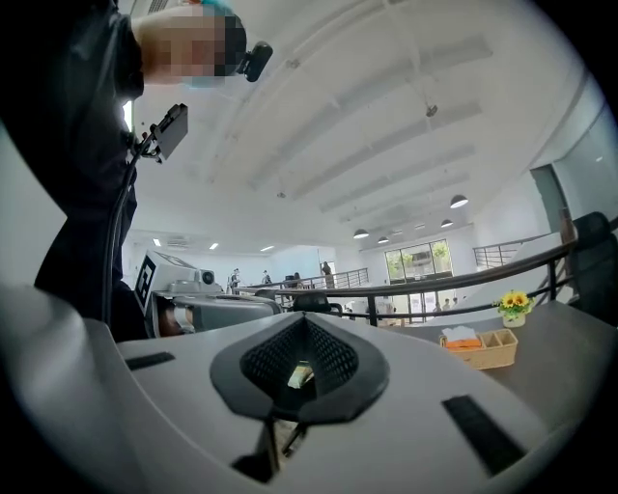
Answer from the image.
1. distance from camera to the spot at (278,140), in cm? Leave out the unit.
240.2
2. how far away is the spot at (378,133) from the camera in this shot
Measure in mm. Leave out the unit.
2442
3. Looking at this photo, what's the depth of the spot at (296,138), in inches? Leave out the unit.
95.1
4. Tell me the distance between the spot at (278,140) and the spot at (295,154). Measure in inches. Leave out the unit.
19.5
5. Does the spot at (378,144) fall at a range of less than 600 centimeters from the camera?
yes
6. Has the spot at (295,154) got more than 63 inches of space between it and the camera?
yes
